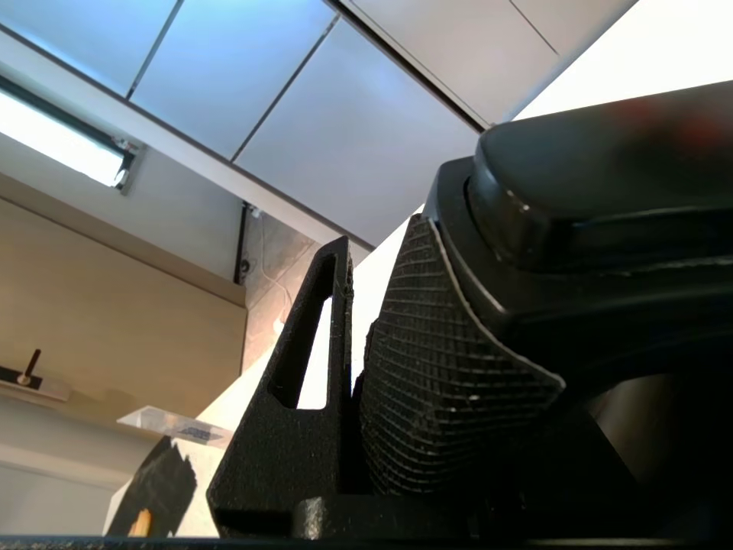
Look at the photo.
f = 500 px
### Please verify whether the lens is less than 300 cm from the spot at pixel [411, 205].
yep

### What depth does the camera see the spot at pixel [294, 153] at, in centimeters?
171.1 cm

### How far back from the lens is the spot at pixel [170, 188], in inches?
154.0 in

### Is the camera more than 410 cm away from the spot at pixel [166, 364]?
nope

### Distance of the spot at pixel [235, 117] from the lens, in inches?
61.4 in

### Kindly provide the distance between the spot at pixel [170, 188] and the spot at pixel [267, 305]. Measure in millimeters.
1538 mm

